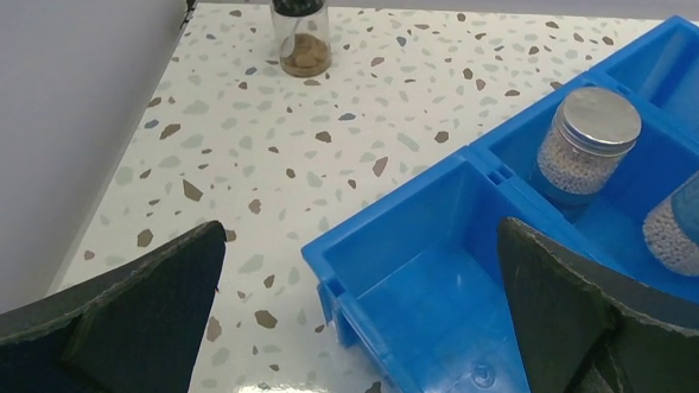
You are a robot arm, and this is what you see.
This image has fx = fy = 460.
Right or left: which way to slide the gripper toward the blue bin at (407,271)?
right
What's the along-axis gap between the gripper tips and the bottle at (299,7) (cm)?
36.9 centimeters
need to line the fingers up with the bottle at (299,7), which way, left or right?
left
Tell me the along-axis distance from the gripper's tips to the blue bin. Answer in cm.
11.3 centimeters
